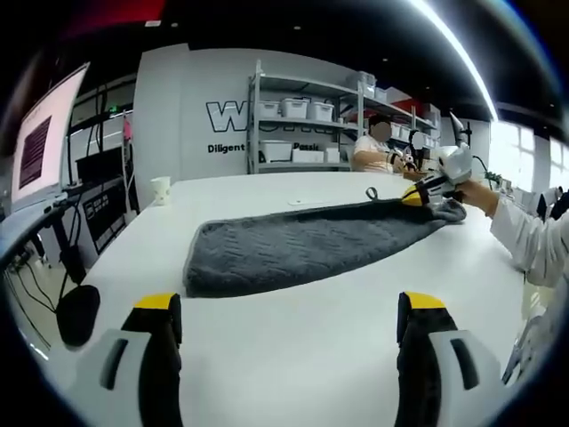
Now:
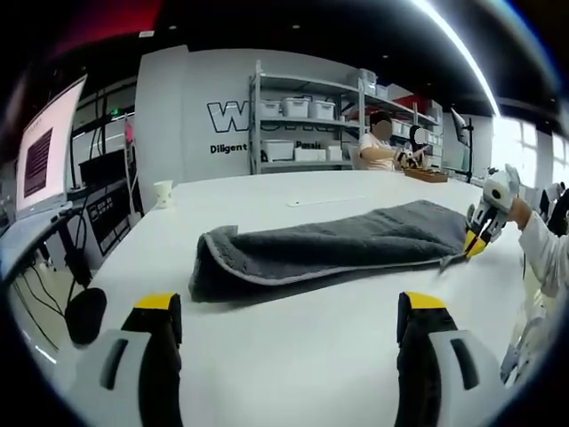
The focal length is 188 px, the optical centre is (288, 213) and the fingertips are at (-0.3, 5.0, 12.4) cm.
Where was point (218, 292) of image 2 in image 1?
[214, 287]
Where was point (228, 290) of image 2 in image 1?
[224, 285]
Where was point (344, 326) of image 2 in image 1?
[343, 323]
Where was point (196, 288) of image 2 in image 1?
[191, 284]
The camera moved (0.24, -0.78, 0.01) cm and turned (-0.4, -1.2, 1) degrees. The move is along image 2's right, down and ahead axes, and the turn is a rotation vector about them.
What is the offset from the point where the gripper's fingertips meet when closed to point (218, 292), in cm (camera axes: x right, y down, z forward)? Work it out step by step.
Same point in image 1: (214, 287)
Lens distortion: too large to triangulate
Estimated depth ≈ 20.4 cm
Right of the camera ≈ -8.6 cm
Down from the camera ≈ 9.7 cm
Offset = (right, down, depth) - fingertips = (-8.6, 9.7, 20.4) - (-0.3, 5.0, 12.4) = (-8.3, 4.7, 8.0) cm
Between the fingers? no
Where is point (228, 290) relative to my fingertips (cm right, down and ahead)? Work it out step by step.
Same point in image 1: (224, 285)
Lens distortion: small
Corrected for the turn = (224, 285) rotated by (0.4, 1.2, -1) degrees = (230, 284)
Parallax in y = 284 - 290 = -6 px, too small to triangulate
Estimated depth ≈ 20.8 cm
Right of the camera ≈ -7.4 cm
Down from the camera ≈ 9.5 cm
Offset = (right, down, depth) - fingertips = (-7.4, 9.5, 20.8) - (-0.3, 5.0, 12.4) = (-7.1, 4.5, 8.4) cm
Between the fingers? no
